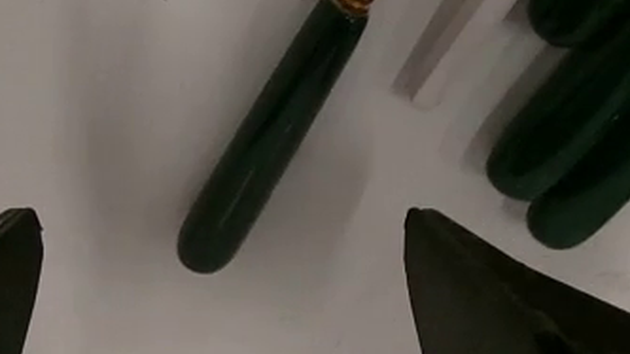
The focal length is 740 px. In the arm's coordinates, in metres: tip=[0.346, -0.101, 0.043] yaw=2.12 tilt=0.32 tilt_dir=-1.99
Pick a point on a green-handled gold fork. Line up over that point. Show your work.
Green-handled gold fork: at (279, 125)
Where the gripper would land: (237, 162)
Offset right in the picture ≈ 0.009 m
Offset up in the picture ≈ 0.011 m
Picture right, in the arm's axes = (cos(yaw), sin(yaw)) = (cos(2.12), sin(2.12)) = (-0.522, 0.853)
Picture up, in the arm's axes = (-sin(yaw), cos(yaw)) = (-0.853, -0.522)
Move = offset right · picture right + offset up · picture up = 0.009 · (-0.522, 0.853) + 0.011 · (-0.853, -0.522) = (-0.014, 0.002) m
Goal = tip + move = (0.346, -0.101) + (-0.014, 0.002) = (0.332, -0.099) m
Length of the move = √((-0.014)² + 0.002²) = 0.014 m
Lined up to begin with (within 0.02 m)? 0.014 < 0.02, so yes
